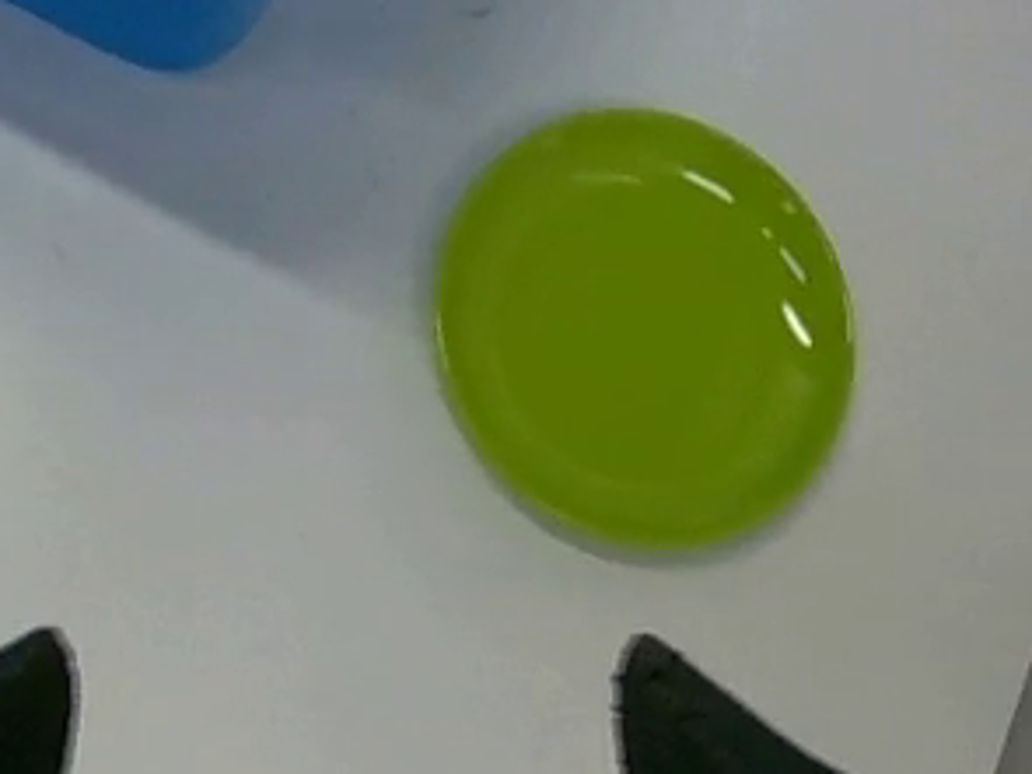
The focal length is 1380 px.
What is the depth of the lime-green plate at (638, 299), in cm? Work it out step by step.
Actual size ≈ 14.9 cm
Opposite edges: (645, 113), (645, 544)
Size in pixels = 544 − 113 = 431 px
Distance from the camera = focal length × actual size ÷ size in pixels = 1380 × 14.9 ÷ 431 = 47.7 cm
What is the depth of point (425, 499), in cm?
44.8
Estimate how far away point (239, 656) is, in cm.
42.9
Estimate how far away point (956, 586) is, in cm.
48.4
